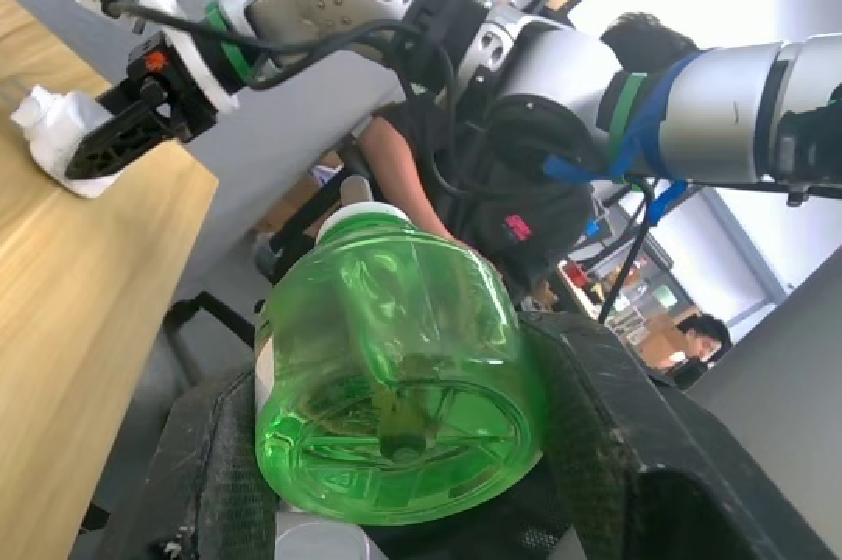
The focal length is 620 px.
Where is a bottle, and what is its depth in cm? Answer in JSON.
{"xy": [400, 394], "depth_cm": 8.0}
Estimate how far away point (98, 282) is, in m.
0.356
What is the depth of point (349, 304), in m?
0.086
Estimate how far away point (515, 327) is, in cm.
8.8
